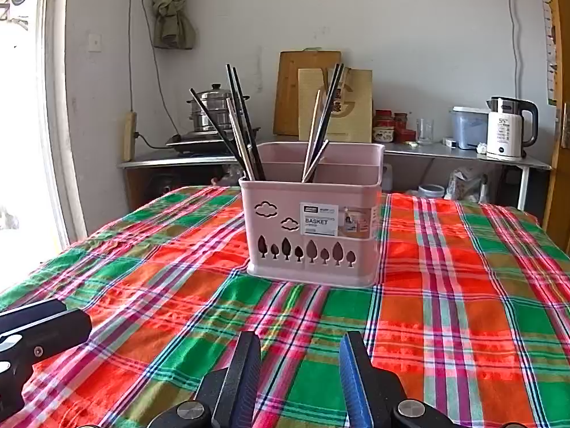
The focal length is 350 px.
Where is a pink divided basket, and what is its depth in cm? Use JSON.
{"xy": [310, 233], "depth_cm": 36.1}
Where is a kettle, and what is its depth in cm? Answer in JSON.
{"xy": [507, 139], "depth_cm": 107.6}
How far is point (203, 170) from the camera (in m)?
1.55
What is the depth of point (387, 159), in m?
1.57
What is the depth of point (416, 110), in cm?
152.4
